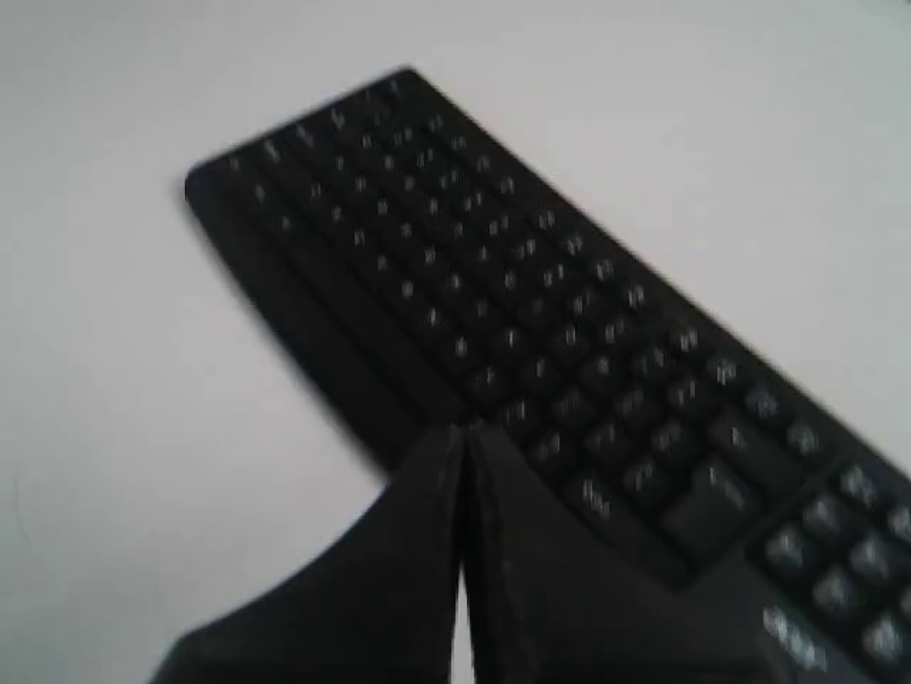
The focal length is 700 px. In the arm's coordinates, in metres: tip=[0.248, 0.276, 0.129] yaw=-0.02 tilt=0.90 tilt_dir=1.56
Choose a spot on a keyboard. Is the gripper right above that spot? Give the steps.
Keyboard: at (437, 288)
Going straight down, the gripper lands at: (451, 628)
Error right in the picture ≈ -0.008 m
Error up in the picture ≈ 0.131 m
Picture right, in the arm's axes = (cos(yaw), sin(yaw)) = (cos(-0.02), sin(-0.02)) = (1.000, -0.020)
Picture up, in the arm's axes = (-sin(yaw), cos(yaw)) = (0.020, 1.000)
Move = error right × picture right + error up × picture up = -0.008 × (1.000, -0.020) + 0.131 × (0.020, 1.000) = (-0.005, 0.131) m
Goal = tip + move = (0.248, 0.276) + (-0.005, 0.131) = (0.243, 0.407) m
Length of the move = √((-0.005)² + 0.131²) = 0.131 m
Lined up (within 0.02 m)? 0.131 ≥ 0.02, so no
